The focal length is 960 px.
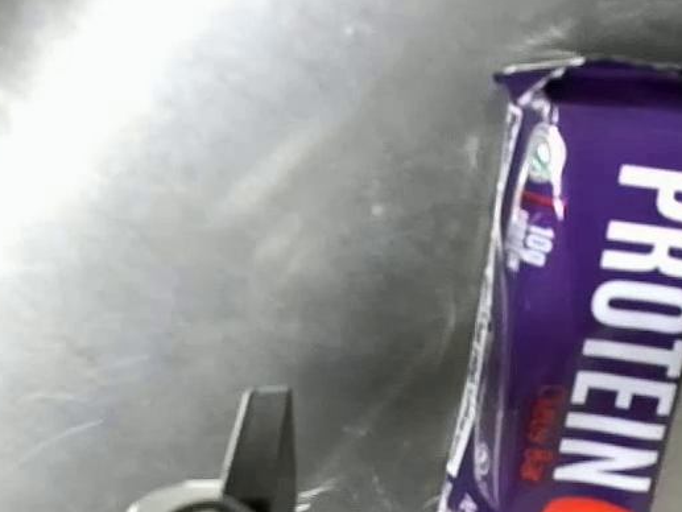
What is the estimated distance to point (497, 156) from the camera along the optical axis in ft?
0.555

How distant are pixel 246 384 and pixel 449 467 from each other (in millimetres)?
43

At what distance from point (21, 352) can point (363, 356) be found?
0.066 m

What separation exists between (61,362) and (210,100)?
0.060 metres

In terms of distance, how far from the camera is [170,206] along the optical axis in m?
0.176

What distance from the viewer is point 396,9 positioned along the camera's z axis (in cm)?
16.2

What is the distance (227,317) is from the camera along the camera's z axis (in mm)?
182

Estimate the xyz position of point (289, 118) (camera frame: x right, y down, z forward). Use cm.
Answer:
(-0.9, -2.4, 16.9)

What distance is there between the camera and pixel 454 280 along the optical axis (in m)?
0.177

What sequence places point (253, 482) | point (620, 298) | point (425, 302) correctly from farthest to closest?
point (425, 302)
point (620, 298)
point (253, 482)

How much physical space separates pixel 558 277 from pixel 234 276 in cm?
6.0

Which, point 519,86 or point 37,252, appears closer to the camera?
point 519,86

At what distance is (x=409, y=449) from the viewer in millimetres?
189

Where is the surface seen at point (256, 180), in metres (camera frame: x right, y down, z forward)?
(-0.015, -0.013, 0.173)

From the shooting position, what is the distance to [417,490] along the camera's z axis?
19.1 centimetres

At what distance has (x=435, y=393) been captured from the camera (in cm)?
18.4

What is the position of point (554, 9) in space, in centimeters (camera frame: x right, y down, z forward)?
(3.5, -4.0, 16.0)

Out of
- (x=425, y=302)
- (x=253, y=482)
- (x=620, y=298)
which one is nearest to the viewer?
(x=253, y=482)

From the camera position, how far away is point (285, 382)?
7.31 inches

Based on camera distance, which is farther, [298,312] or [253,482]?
[298,312]

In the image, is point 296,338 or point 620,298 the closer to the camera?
point 620,298

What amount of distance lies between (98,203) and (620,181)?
3.60 inches
